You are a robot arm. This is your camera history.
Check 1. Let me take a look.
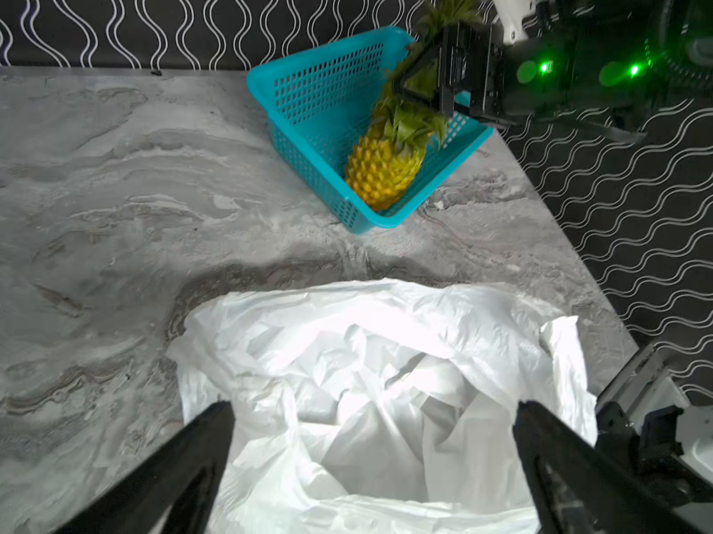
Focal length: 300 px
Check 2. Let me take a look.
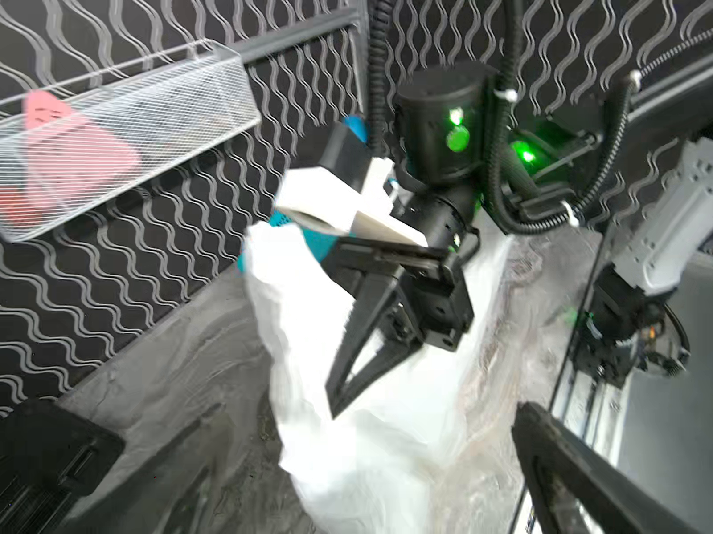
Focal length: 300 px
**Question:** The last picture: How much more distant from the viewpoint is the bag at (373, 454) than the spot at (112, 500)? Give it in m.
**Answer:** 0.117 m

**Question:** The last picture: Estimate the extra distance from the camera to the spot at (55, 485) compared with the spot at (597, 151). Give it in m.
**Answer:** 0.255 m

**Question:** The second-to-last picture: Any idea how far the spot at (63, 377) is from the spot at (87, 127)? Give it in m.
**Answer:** 0.283 m

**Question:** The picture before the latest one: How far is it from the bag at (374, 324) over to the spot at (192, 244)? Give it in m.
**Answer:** 0.240 m

